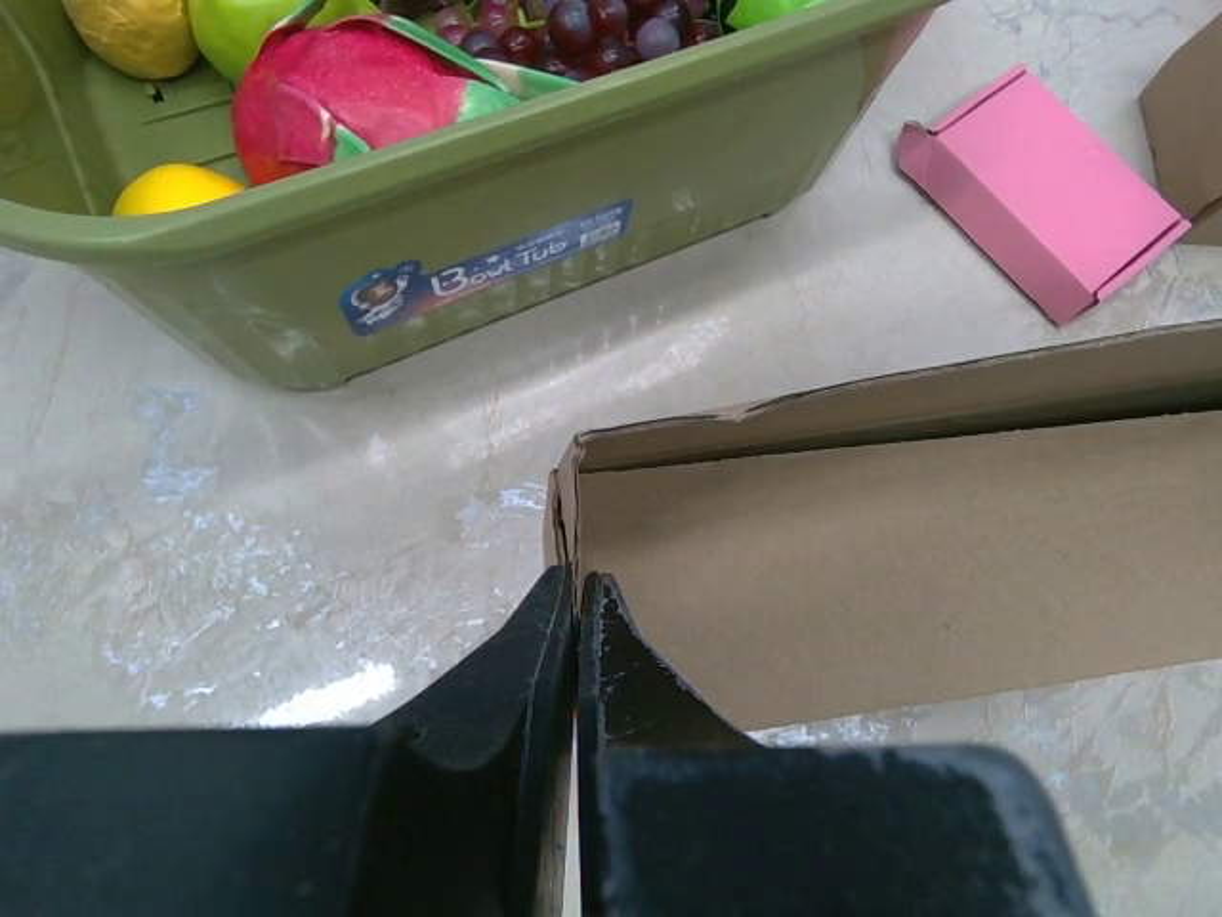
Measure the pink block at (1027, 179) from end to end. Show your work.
Real span ≈ 12.9 cm
Edges: (956, 109), (1129, 279)
Span in the image = √((1129 − 956)² + (279 − 109)²) = 243 px
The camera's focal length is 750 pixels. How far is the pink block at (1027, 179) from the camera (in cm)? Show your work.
Depth = focal length × real span / span in the image = 750 × 12.9 / 243 = 39.8 cm
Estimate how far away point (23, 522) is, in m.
0.325
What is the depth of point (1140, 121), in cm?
44.7
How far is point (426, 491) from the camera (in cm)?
34.5
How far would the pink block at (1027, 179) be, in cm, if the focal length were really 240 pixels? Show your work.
Depth = focal length × real span / span in the image = 240 × 12.9 / 243 = 12.7 cm
